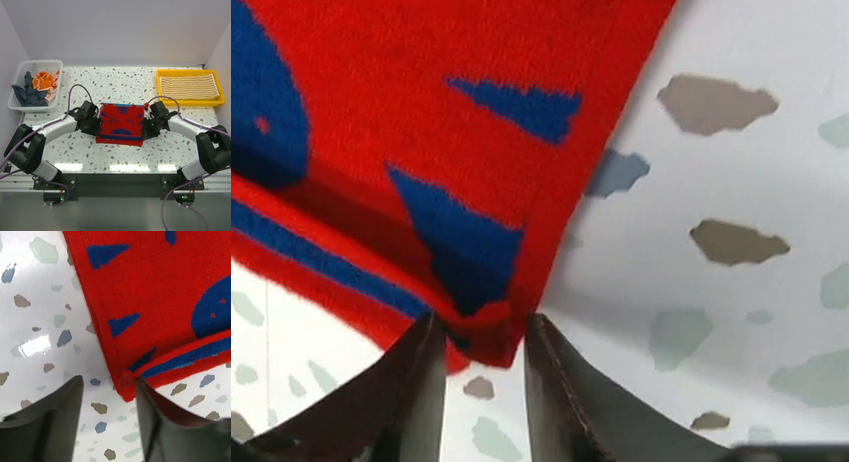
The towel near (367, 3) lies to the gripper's left.
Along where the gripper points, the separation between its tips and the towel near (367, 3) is 4 centimeters.
